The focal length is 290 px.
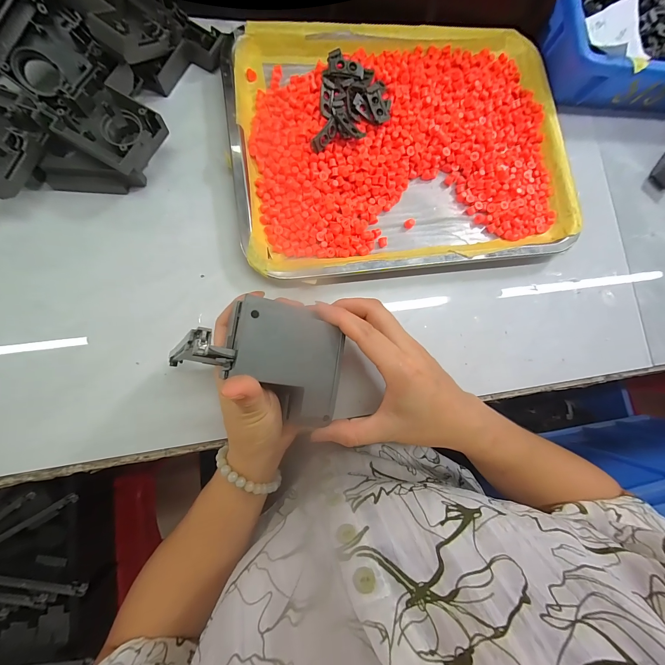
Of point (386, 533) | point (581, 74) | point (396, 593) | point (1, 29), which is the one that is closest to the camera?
point (396, 593)

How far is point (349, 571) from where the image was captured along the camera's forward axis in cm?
18.0

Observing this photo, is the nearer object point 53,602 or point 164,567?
point 164,567

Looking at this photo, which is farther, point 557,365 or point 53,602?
point 53,602

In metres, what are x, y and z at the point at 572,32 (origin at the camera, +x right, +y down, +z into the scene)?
(0.242, -0.302, 0.294)

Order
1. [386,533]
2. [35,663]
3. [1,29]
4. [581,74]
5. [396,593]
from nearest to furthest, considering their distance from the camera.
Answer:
[396,593] → [386,533] → [1,29] → [581,74] → [35,663]

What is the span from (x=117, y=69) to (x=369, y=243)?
25.4 centimetres

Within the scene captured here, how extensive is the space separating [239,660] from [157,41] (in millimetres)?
439

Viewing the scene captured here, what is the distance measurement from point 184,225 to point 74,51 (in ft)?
0.56

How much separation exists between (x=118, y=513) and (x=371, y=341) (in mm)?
554

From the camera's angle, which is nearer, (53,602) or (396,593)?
(396,593)

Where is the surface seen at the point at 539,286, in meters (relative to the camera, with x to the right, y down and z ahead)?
(0.229, -0.051, 0.323)

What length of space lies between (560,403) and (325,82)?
3.276ft

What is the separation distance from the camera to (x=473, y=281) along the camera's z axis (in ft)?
1.03

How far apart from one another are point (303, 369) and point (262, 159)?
21.4cm

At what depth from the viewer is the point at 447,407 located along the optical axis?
0.21 meters

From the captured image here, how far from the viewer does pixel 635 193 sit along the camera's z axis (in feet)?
1.15

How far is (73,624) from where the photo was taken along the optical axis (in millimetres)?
367

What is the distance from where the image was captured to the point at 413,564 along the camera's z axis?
0.592 ft

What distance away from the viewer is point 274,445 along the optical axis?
21.8cm

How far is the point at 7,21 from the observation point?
225 mm

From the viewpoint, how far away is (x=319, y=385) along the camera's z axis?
0.660ft

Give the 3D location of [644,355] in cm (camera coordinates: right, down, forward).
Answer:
(35.3, 2.6, 33.0)
